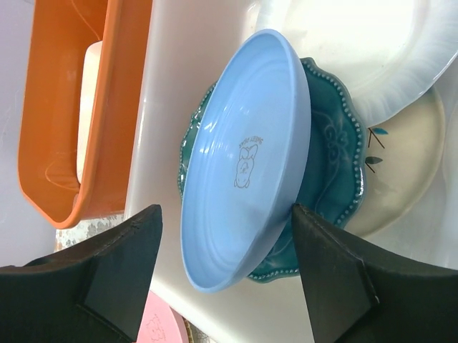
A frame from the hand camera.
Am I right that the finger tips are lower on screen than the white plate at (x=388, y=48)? yes
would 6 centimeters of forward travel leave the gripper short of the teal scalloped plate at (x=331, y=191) no
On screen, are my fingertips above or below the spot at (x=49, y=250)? above
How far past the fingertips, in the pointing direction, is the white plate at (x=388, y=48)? 13.7 centimeters
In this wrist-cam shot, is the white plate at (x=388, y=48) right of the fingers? yes
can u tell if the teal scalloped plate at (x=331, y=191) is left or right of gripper right
